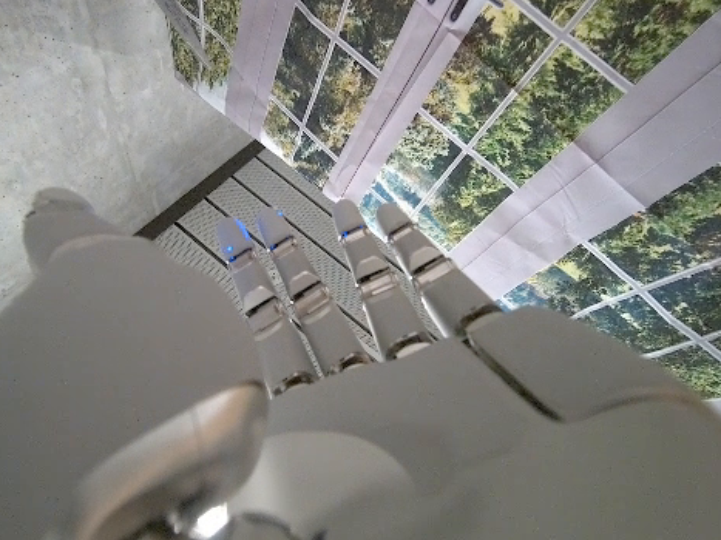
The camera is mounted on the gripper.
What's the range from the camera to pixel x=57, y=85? 32.2 in
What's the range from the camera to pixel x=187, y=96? 50.4 in
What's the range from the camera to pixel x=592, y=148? 24.0 in
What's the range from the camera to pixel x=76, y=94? 34.5 in
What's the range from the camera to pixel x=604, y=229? 26.6 in
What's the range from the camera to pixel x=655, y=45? 20.3 in
